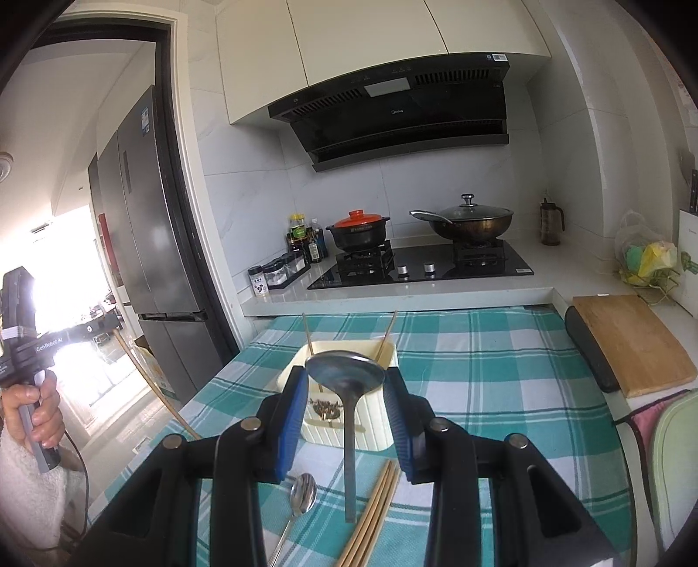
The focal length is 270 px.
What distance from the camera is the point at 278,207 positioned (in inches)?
46.59

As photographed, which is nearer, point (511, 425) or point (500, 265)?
point (511, 425)

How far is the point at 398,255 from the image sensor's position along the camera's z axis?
3.483ft

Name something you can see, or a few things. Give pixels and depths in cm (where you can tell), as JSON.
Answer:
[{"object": "teal checked cloth", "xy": [480, 371], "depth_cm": 44.9}, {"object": "cream utensil holder", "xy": [371, 432], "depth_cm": 33.3}, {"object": "small spoon", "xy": [304, 489], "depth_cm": 29.2}, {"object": "large steel spoon", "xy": [349, 436]}]

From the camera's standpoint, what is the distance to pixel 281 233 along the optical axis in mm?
1194

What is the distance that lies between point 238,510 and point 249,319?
3.221 feet

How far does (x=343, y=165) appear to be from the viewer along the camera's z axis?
1073mm

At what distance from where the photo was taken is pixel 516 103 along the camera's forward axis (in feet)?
2.401

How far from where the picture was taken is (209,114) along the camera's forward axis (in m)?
0.737

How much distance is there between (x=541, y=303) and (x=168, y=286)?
1.371 m

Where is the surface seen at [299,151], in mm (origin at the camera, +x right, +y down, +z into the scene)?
(-220, -752, 1177)

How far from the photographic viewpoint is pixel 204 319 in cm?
98.0

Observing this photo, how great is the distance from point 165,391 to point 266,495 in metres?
2.036

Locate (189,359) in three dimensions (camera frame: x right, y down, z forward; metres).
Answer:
(-0.780, 0.290, 1.179)

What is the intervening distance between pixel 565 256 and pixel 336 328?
0.832m

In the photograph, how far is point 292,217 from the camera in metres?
1.221

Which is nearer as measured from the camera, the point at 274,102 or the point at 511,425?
the point at 511,425
